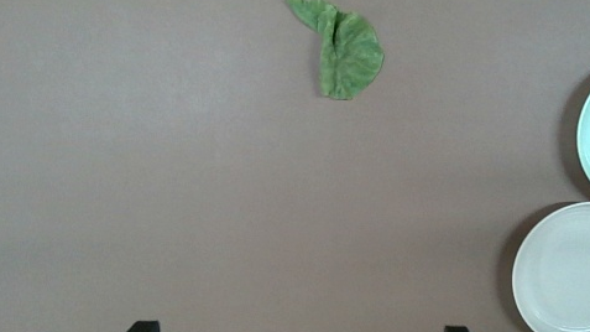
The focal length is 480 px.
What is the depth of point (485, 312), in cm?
63.9
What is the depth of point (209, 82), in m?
0.616
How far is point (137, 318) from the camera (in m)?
0.649
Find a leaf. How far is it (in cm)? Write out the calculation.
Location: (351, 56)
Opposite edges: (324, 0), (360, 91)
Span in the image = sqrt((360 - 324)^2 + (91 - 0)^2) = 98 px
True span: about 12.1 cm
Distance from the camera = focal length * true span / span in the image = 480 * 12.1 / 98 = 59.3 cm
